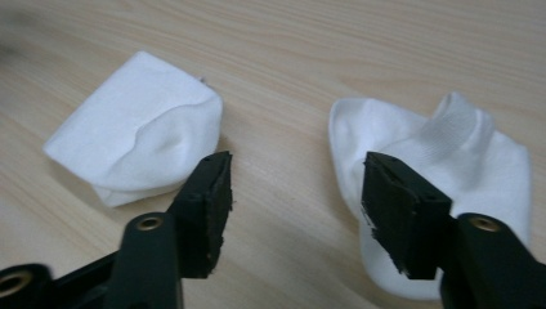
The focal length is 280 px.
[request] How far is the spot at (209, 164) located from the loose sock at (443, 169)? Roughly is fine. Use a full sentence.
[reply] A straight line from the spot at (209, 164) to the loose sock at (443, 169) would be 4 inches long.
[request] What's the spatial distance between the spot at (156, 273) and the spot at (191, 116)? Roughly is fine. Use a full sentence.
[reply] The vector from the spot at (156, 273) to the spot at (191, 116) has a length of 4 inches.
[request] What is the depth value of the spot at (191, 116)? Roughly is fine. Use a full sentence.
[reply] The estimated depth of the spot at (191, 116) from the camera is 5 inches.
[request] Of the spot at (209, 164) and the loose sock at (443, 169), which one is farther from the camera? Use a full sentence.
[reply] Of the loose sock at (443, 169) and the spot at (209, 164), the camera is farther from the loose sock at (443, 169).
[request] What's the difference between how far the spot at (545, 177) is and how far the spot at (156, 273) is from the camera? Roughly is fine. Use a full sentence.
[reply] Behind the spot at (156, 273), at a greater camera distance, sits the spot at (545, 177), by 4 inches.
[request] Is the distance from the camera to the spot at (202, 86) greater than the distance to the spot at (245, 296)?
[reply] Yes
